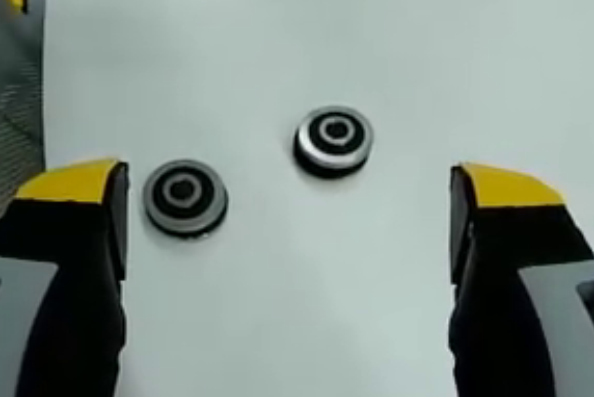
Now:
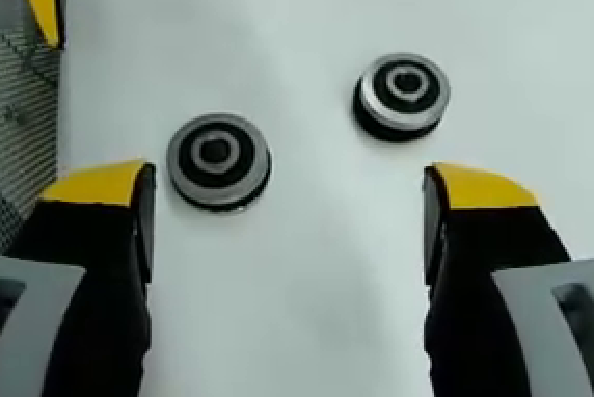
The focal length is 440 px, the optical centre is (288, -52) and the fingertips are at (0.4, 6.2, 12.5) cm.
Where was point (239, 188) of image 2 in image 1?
[203, 219]
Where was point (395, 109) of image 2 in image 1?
[328, 152]
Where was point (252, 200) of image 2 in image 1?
[214, 228]
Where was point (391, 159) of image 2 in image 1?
[327, 194]
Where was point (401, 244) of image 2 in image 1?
[340, 263]
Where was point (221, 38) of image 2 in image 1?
[178, 91]
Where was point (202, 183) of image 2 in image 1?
[172, 215]
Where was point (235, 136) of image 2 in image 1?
[197, 177]
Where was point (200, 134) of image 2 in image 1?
[169, 176]
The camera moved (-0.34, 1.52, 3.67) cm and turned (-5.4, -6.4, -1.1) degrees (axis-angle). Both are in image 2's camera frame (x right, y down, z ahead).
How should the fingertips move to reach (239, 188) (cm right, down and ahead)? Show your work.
Same point in image 1: (203, 219)
Lens distortion: too large to triangulate
Estimated depth ≈ 15.1 cm
Right of the camera ≈ -1.9 cm
Down from the camera ≈ 9.3 cm
From the fingertips = (right, down, depth) - fingertips = (-1.9, 9.3, 15.1) - (0.4, 6.2, 12.5) = (-2.3, 3.1, 2.6) cm
If I closed now, would that point be between the fingertips? no
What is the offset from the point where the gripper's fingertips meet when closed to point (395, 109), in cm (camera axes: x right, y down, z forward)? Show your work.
Same point in image 1: (328, 152)
Lens distortion: too large to triangulate
Estimated depth ≈ 17.9 cm
Right of the camera ≈ 4.7 cm
Down from the camera ≈ 7.0 cm
From the fingertips = (right, down, depth) - fingertips = (4.7, 7.0, 17.9) - (0.4, 6.2, 12.5) = (4.3, 0.8, 5.4) cm
If I closed now, would that point be between the fingertips? no
